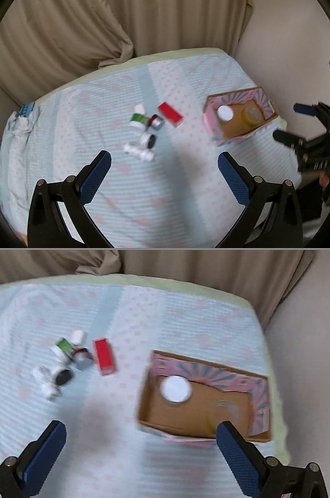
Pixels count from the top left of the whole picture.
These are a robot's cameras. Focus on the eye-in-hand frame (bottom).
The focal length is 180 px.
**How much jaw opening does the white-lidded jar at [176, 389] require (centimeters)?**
7.9 cm.

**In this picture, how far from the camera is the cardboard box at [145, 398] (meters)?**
0.394 m.

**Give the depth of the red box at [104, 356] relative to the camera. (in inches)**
19.1 in.

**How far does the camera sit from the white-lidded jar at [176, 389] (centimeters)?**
41.7 cm.

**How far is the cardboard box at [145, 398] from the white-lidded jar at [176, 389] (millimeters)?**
78 mm.

